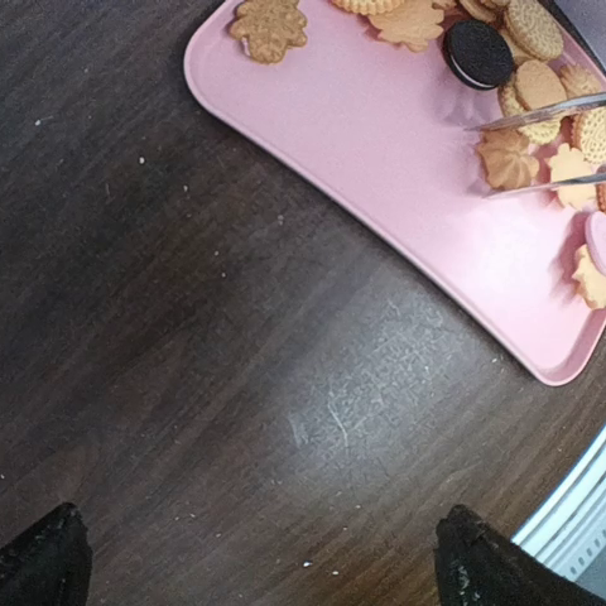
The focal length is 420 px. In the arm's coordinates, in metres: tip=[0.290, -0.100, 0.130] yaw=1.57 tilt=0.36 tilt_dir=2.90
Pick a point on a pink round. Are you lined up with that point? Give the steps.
Pink round: pixel (605, 243)
Going straight down, the gripper lands at: (242, 400)
Gap right in the image ≈ 0.237 m
Gap up in the image ≈ 0.092 m
Image right, in the arm's axes = (cos(yaw), sin(yaw)) = (cos(1.57), sin(1.57)) = (0.001, 1.000)
Image up, in the arm's axes = (-sin(yaw), cos(yaw)) = (-1.000, 0.001)
Move = gap right × image right + gap up × image up = 0.237 × (0.001, 1.000) + 0.092 × (-1.000, 0.001) = (-0.092, 0.237) m
New position = tip + move = (0.290, -0.100) + (-0.092, 0.237) = (0.198, 0.137) m
Distance to move = √((-0.092)² + 0.237²) = 0.254 m
Lined up (within 0.02 m)? 0.254 ≥ 0.02, so no
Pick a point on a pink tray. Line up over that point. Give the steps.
Pink tray: pixel (361, 114)
Going straight down, the gripper lands at: (242, 400)
Gap right in the image ≈ 0.062 m
Gap up in the image ≈ 0.151 m
Image right, in the arm's axes = (cos(yaw), sin(yaw)) = (cos(1.57), sin(1.57)) = (0.001, 1.000)
Image up, in the arm's axes = (-sin(yaw), cos(yaw)) = (-1.000, 0.001)
Move = gap right × image right + gap up × image up = 0.062 × (0.001, 1.000) + 0.151 × (-1.000, 0.001) = (-0.151, 0.062) m
New position = tip + move = (0.290, -0.100) + (-0.151, 0.062) = (0.139, -0.038) m
Distance to move = √((-0.151)² + 0.062²) = 0.163 m
Lined up before the move (within 0.02 m)? 0.163 ≥ 0.02, so no
